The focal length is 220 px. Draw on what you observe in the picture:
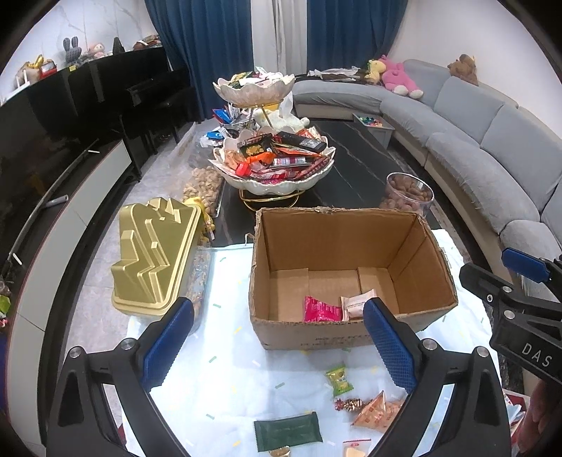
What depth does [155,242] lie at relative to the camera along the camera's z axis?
259mm

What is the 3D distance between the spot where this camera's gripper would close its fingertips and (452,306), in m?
0.20

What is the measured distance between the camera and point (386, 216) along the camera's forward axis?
269mm

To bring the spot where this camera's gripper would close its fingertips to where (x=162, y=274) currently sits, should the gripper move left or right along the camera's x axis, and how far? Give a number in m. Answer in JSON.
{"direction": "left", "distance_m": 0.152}

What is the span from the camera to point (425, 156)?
3.425 feet

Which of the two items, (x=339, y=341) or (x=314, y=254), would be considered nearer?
(x=339, y=341)

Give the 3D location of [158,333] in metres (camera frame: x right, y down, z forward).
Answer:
(-0.050, 0.039, 0.074)

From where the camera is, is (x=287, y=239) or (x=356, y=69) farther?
(x=356, y=69)

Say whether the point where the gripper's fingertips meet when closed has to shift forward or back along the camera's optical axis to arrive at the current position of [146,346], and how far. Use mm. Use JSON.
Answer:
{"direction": "back", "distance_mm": 66}

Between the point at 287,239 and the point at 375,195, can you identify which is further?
the point at 375,195

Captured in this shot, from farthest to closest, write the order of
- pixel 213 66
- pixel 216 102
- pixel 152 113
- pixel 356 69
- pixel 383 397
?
pixel 216 102 > pixel 213 66 > pixel 356 69 > pixel 152 113 > pixel 383 397

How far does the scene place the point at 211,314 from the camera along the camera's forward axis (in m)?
0.34

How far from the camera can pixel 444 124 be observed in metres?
1.03

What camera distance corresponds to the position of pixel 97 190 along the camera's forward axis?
928mm

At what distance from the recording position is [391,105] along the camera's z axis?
4.140 feet

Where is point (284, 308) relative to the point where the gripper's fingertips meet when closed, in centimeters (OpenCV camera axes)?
(0.9, 7.5, 20.0)

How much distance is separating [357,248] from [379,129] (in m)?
1.48

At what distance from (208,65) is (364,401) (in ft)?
8.81

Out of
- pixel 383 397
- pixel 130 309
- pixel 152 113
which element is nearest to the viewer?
pixel 383 397

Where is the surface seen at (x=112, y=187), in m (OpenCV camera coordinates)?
(-1.088, -0.339, 1.078)

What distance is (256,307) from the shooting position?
199 mm

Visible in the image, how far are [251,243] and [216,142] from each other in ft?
1.25

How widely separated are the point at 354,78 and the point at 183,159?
193.8 centimetres

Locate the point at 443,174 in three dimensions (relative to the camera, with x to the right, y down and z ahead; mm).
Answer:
(918, -356, 906)

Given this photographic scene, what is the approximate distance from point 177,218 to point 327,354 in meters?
0.31

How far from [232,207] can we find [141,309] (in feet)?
1.08

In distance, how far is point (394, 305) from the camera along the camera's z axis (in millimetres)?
321
